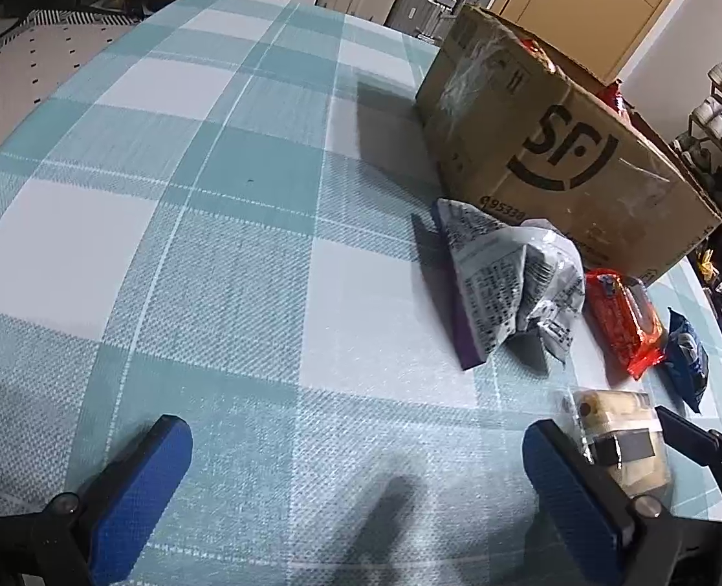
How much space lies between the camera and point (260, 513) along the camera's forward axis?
108mm

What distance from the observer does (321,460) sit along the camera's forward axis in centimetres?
12.6

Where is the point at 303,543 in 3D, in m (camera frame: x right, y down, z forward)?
(-0.018, 0.079, 0.107)

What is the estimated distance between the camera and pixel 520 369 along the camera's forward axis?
183 mm

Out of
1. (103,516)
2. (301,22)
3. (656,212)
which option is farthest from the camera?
(301,22)

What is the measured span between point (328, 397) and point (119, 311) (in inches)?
3.34

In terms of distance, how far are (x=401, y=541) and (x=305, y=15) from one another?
49.3 cm

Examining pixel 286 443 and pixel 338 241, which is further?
pixel 338 241

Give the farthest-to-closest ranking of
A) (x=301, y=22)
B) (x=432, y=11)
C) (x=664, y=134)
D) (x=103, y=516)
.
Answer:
(x=664, y=134) → (x=432, y=11) → (x=301, y=22) → (x=103, y=516)

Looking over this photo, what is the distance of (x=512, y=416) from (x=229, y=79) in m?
0.274

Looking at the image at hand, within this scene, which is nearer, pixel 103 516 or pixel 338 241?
pixel 103 516

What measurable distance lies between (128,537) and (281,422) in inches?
2.72

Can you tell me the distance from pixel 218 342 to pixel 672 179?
0.857ft

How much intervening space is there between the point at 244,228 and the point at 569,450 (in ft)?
0.500

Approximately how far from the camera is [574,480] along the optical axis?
0.079 meters

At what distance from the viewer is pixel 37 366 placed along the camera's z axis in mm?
103

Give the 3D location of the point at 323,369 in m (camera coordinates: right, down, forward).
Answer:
(-0.014, 0.029, 0.147)

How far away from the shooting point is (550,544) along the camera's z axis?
132 millimetres

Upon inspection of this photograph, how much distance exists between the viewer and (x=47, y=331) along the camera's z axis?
11.1 cm

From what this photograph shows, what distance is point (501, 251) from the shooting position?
166mm

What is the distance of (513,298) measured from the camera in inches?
6.38

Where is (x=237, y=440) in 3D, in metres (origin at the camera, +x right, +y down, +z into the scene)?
(-0.040, 0.048, 0.120)

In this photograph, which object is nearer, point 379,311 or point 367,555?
point 367,555
